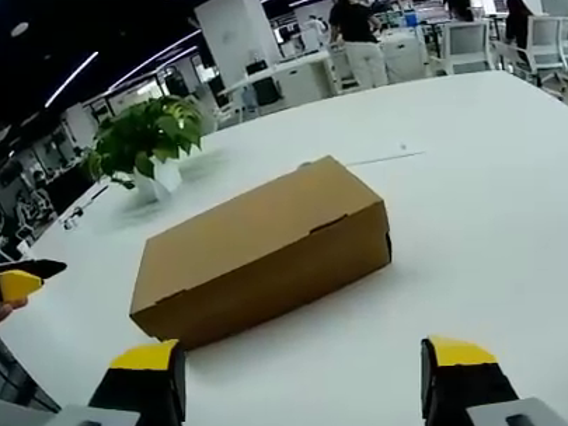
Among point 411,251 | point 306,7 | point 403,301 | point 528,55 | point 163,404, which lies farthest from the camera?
point 306,7

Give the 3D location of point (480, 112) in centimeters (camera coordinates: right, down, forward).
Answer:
(46.2, -24.1, 56.0)

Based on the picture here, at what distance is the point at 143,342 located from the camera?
1.200 ft

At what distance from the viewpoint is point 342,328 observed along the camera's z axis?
0.284 meters

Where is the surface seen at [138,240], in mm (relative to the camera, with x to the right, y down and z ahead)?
(-355, 65, 655)

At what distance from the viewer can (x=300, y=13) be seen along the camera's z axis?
211.28 inches

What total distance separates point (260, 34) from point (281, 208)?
18.489 ft

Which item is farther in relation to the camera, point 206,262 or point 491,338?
point 206,262

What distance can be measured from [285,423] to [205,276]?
0.537 feet

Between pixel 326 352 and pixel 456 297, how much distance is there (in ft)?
0.473

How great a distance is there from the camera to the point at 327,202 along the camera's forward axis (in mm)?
313

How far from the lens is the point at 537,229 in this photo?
264mm

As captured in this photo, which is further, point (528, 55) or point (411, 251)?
point (528, 55)

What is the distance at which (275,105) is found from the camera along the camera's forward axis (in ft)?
14.634

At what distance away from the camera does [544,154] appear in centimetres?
35.8

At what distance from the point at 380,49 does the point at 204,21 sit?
4087mm

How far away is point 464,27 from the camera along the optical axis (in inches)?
63.17

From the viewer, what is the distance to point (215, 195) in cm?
68.7

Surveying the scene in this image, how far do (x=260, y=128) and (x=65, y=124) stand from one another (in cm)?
609.2

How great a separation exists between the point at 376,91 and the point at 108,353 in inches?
41.82

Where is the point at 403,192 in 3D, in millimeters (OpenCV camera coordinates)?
(184, -32, 432)

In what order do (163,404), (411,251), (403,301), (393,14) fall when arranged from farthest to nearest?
(393,14), (411,251), (403,301), (163,404)
